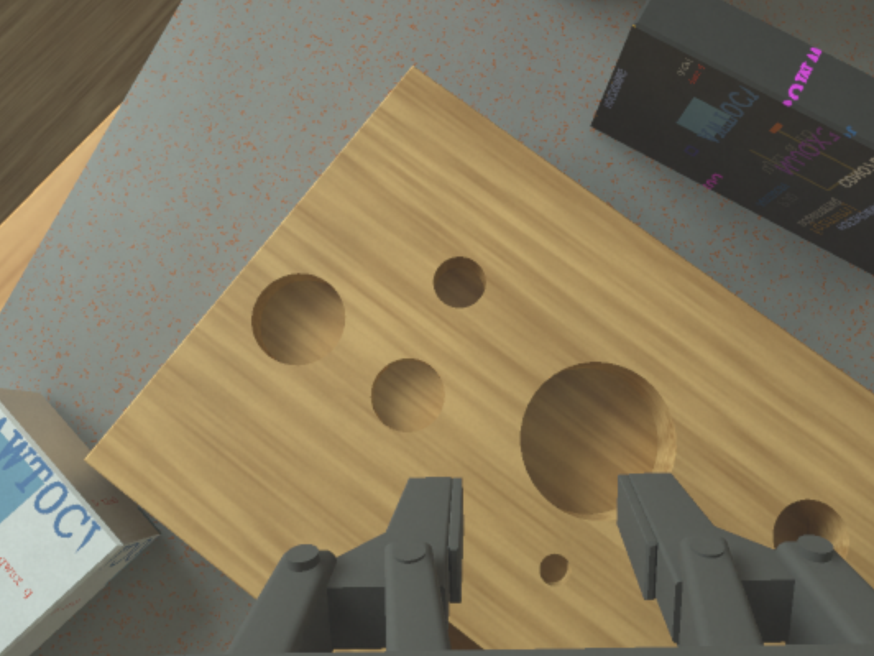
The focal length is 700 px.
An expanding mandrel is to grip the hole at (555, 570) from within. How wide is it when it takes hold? 0.7 cm
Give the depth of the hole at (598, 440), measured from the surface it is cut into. 1.6 cm
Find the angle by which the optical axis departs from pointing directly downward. 9°
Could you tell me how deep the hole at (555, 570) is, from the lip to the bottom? 0.5 cm
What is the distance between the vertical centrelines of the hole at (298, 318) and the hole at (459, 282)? 4.0 cm
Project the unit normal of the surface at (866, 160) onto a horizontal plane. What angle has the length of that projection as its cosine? 0°
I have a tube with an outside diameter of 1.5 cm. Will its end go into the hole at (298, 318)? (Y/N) Y
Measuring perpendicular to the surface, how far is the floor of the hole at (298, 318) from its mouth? 0.8 cm
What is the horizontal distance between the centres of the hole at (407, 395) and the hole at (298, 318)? 3.2 cm
